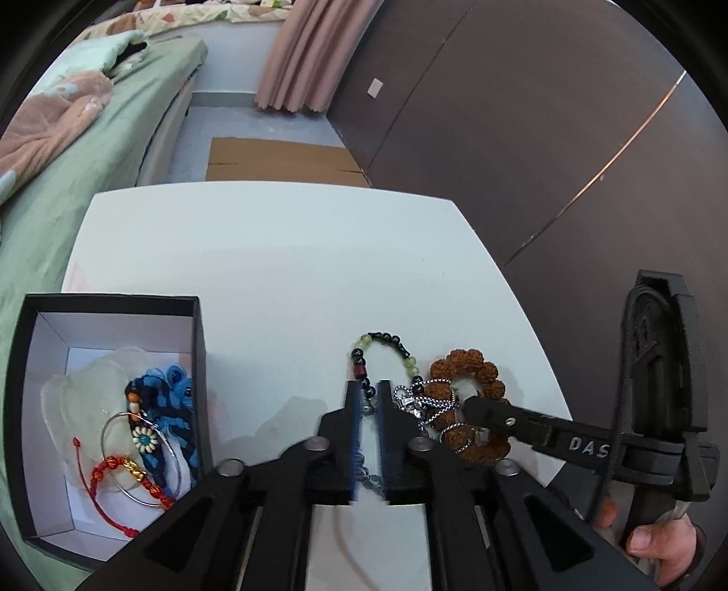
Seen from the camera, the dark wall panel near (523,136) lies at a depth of 53 cm.
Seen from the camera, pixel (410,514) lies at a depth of 14 cm.
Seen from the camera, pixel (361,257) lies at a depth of 24 cm.
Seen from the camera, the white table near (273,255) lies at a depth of 20 cm.
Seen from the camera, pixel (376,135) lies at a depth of 103 cm.
